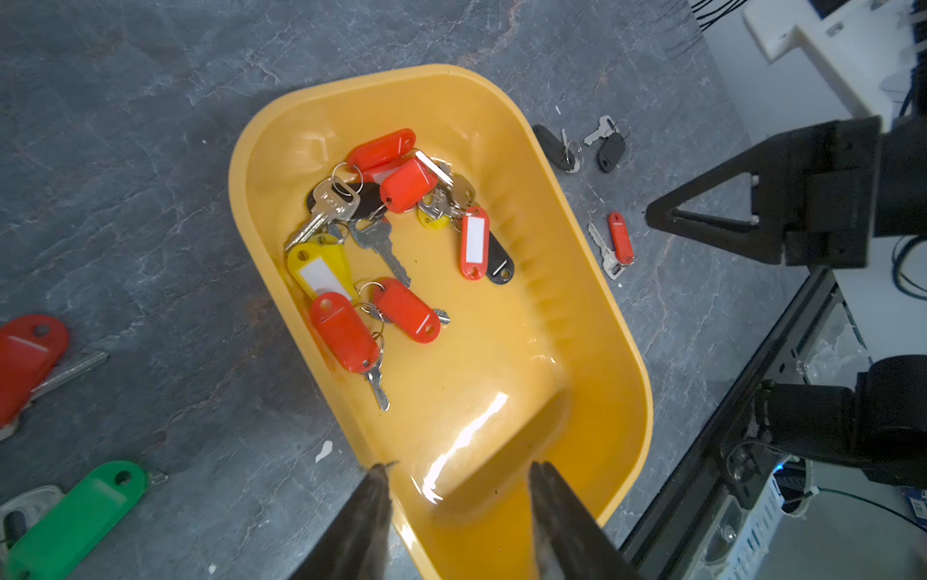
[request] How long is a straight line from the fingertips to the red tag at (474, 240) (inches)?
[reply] 6.2
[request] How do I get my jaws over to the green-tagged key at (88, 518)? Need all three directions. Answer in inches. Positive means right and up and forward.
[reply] -6.2, -2.1, +0.8
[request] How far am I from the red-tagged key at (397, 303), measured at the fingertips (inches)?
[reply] 4.8
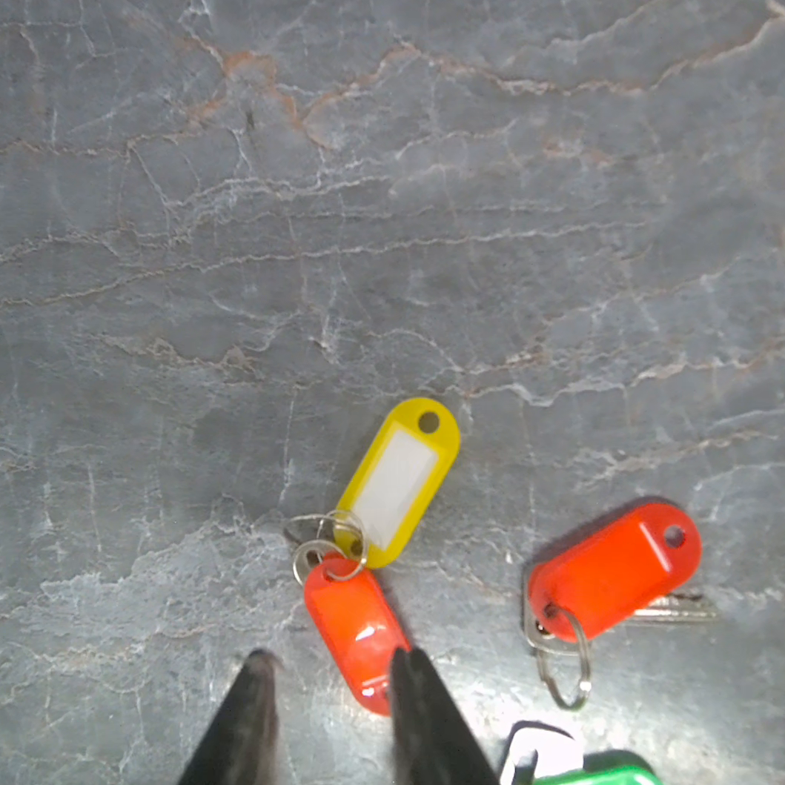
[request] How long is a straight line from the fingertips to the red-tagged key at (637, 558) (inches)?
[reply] 3.7
